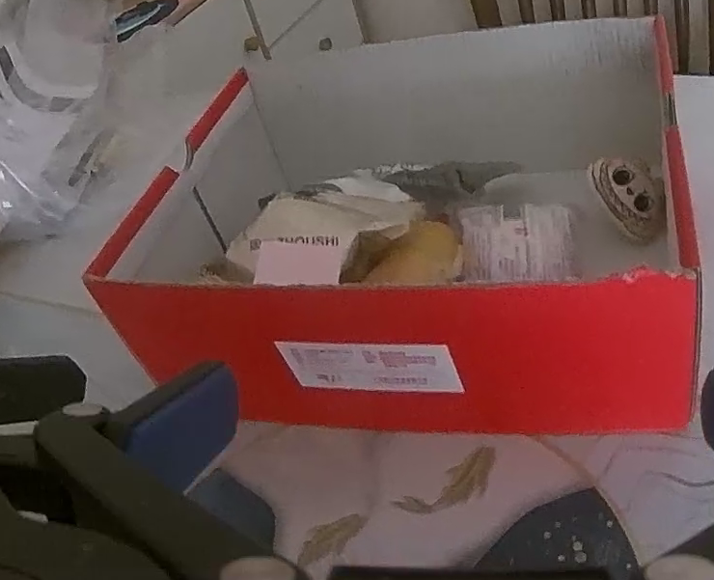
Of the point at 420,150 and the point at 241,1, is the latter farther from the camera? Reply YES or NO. YES.
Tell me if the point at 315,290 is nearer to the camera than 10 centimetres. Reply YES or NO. NO.
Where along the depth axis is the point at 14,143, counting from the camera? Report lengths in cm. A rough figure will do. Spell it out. Fifty-nine centimetres.
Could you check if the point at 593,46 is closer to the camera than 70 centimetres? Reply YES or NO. YES.
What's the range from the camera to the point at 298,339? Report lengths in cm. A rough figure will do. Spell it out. Thirty-one centimetres.
